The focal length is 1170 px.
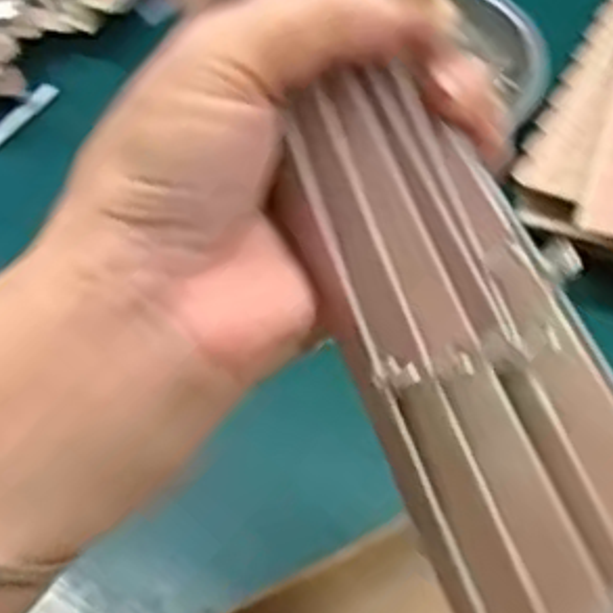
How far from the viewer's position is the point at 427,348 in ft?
0.906

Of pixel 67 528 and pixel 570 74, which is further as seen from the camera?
pixel 570 74

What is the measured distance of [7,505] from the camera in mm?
280

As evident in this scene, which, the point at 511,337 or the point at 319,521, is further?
the point at 319,521

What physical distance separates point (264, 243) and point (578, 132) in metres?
0.284

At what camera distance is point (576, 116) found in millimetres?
541

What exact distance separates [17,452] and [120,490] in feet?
0.086

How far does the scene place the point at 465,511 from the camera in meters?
0.288

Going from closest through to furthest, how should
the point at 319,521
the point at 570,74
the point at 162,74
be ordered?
the point at 162,74, the point at 319,521, the point at 570,74

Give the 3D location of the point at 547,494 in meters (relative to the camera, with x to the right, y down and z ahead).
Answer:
(0.058, 0.045, 0.277)

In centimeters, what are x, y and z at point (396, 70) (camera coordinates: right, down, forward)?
(2.2, -5.7, 27.9)

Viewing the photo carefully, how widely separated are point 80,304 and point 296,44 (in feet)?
0.252

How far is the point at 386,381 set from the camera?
0.281m

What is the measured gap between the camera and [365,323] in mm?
280

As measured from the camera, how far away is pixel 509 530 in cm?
28.2

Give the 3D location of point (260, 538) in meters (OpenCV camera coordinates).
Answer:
(-0.017, 0.089, 0.453)

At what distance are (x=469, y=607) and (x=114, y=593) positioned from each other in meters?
0.188

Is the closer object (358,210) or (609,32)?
(358,210)

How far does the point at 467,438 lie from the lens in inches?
11.04

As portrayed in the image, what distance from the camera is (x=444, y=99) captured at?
0.288m

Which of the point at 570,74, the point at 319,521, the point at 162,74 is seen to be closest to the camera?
the point at 162,74

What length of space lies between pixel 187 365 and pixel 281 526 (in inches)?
7.68

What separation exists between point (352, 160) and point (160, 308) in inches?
2.23
